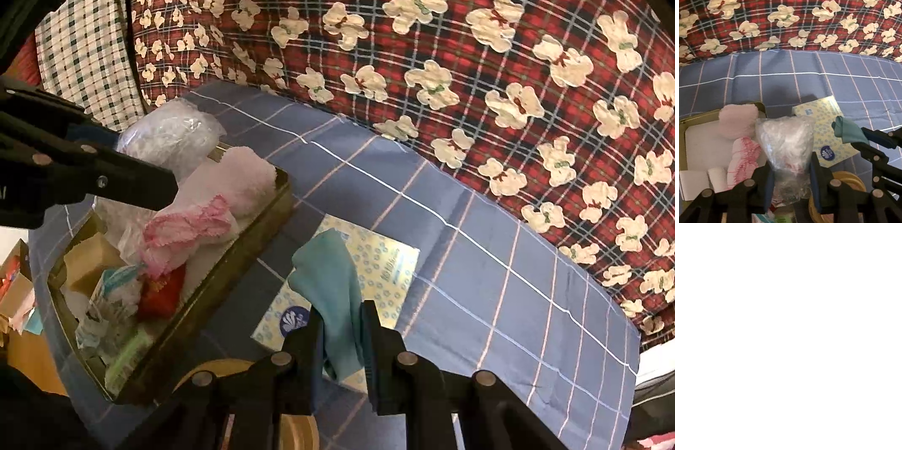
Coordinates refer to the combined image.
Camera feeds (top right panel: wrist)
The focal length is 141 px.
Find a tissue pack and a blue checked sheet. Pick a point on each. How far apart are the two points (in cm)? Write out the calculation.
Tissue pack: at (826, 131), depth ≈ 25.1 cm
Blue checked sheet: at (843, 85), depth ≈ 37.4 cm
Gap in the image plane ≈ 14.5 cm
Depth gap = 37.4 - 25.1 = 12.3 cm
Straight-line distance = sqrt(gap in the image plane^2 + depth gap^2) = sqrt(14.5^2 + 12.3^2) = 19.0 cm
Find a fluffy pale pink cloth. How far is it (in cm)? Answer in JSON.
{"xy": [739, 120], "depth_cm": 23.3}
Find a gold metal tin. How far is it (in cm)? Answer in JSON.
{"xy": [679, 147], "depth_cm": 21.2}
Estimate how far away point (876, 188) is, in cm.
12.3
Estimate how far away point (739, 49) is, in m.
0.350
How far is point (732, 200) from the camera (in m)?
0.061
